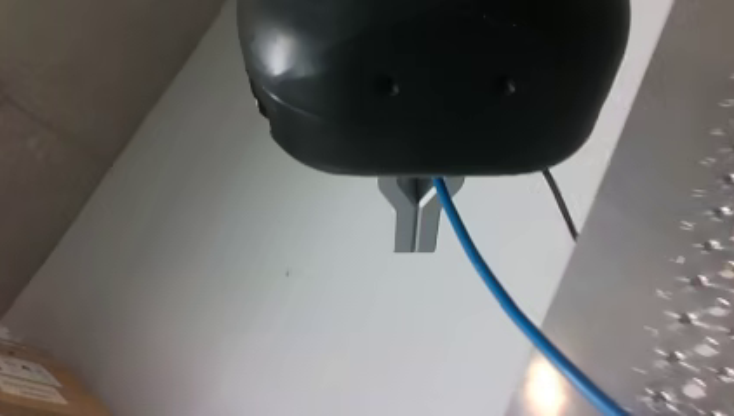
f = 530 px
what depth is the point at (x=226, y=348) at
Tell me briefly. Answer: The point at (x=226, y=348) sits about 4.4 feet away.
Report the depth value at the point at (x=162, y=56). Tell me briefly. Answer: The point at (x=162, y=56) sits about 7.4 feet away.
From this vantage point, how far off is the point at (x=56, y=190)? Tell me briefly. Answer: Its depth is about 6.6 feet.
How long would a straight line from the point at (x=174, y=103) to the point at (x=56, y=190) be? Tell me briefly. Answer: It's about 1.8 feet.
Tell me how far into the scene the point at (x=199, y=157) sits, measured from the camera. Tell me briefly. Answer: Approximately 6.2 feet.
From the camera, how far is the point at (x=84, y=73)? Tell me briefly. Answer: 6.7 feet.
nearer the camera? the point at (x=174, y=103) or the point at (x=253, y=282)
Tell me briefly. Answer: It looks like the point at (x=253, y=282) is nearer.
